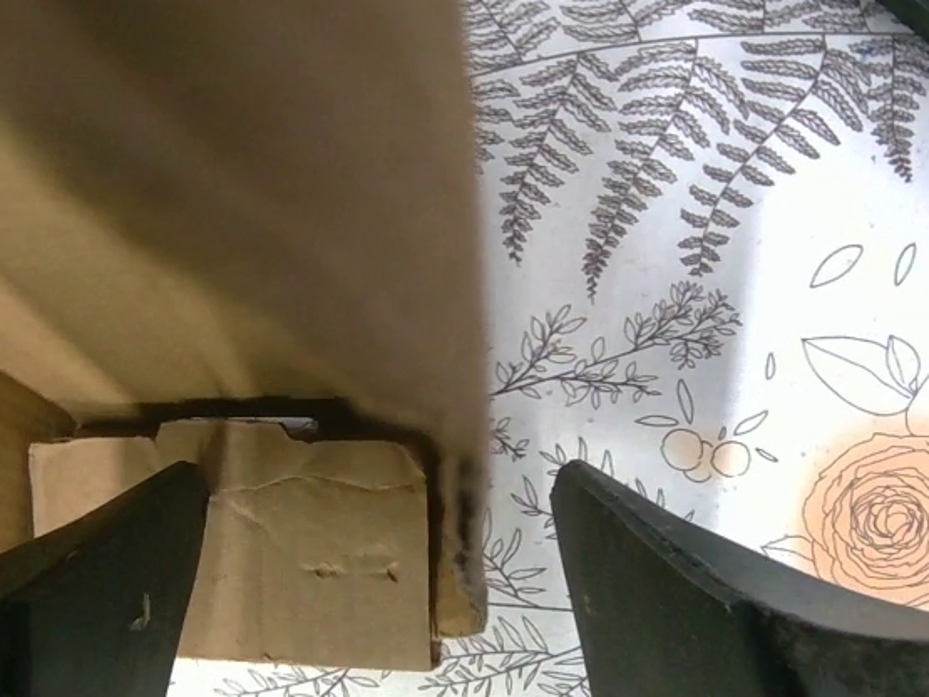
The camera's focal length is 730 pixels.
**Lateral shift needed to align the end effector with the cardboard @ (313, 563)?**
Close to 13 millimeters left.

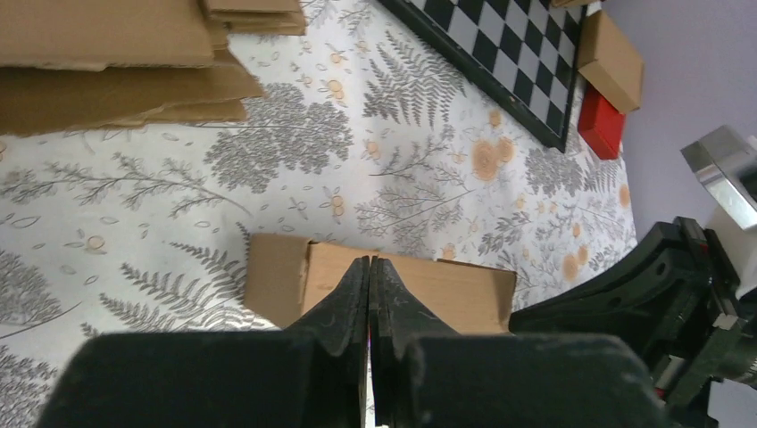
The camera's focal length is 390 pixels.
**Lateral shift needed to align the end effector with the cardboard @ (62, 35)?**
Close to 155 millimeters left.

